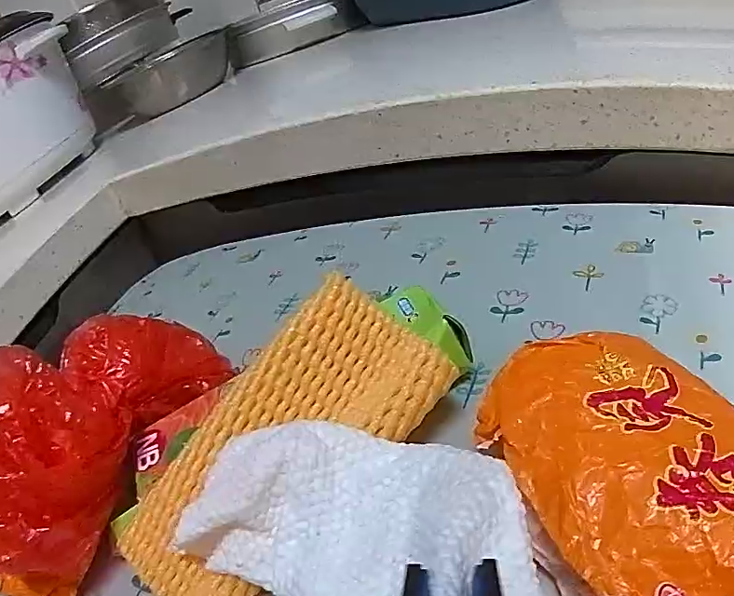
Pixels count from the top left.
Prompt: Estimate the camera's range to the crumpled white paper towel at pixel <358, 515>.
Response: 15.7 centimeters

Prompt: Please tell me the depth of the red bag at pixel <32, 450> as seen from the camera.
Response: 18.7 centimeters

Prompt: What is the direct line distance between the red bag at pixel <32, 450> and the crumpled white paper towel at pixel <358, 515>?
Response: 12.9 centimeters

Prompt: Give me the range from the camera to the surface at <695, 189>.
Response: 29.9 centimeters

Prompt: Compare the depth of the surface at <674, 14> and the surface at <682, 456>. Which is farther?
Response: the surface at <674, 14>

Prompt: Could you estimate how far the surface at <536, 213> is from the camera?
Response: 32.3 centimeters

